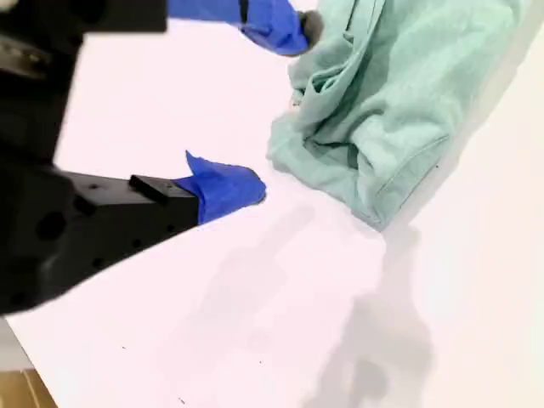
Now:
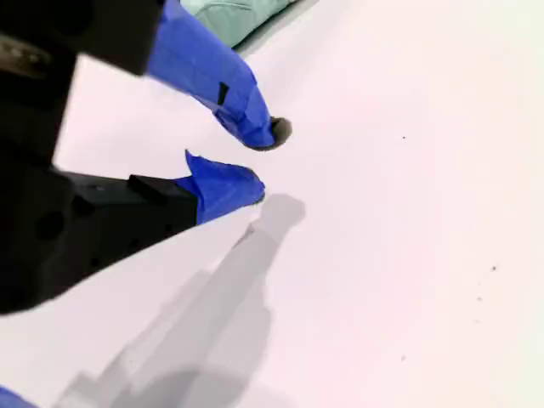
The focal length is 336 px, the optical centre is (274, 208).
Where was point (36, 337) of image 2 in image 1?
out of view
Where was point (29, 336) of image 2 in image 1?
out of view
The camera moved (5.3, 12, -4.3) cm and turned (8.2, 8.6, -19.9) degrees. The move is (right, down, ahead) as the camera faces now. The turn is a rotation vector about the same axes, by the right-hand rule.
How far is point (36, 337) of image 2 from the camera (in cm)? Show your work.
Same point in image 1: out of view, so can't triangulate
Depth ≈ 15.5 cm
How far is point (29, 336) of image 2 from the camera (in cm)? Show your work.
Same point in image 1: out of view, so can't triangulate
Depth ≈ 15.6 cm
